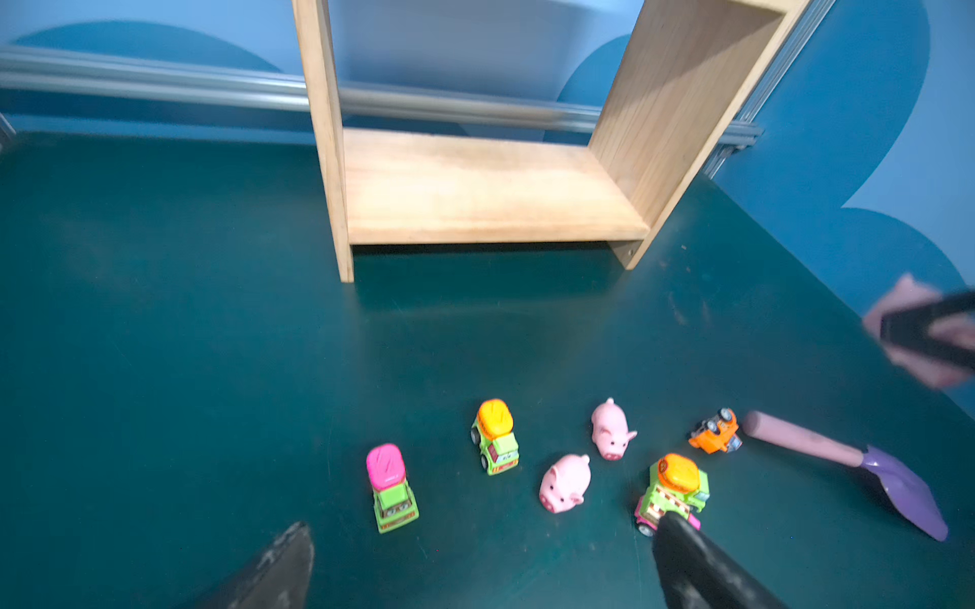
[INFO] tool tip to the pink handle at (810, 440) (millimetres): 427
[INFO] left or right the orange car at (714, 430): right
[INFO] gripper advance to level with the orange car at (714, 430) (millimetres): 195
